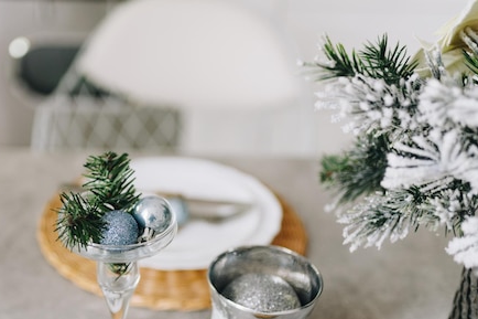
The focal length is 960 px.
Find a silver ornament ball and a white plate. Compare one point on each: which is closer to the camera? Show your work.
Silver ornament ball: at (262, 293), depth ≈ 78.8 cm
White plate: at (210, 188), depth ≈ 109.9 cm
Comparison: 78.8 < 109.9
Closer: silver ornament ball
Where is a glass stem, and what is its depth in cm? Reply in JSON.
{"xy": [118, 308], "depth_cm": 79.6}
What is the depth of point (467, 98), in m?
0.638
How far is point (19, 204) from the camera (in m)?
1.080
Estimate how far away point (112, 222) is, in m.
0.729
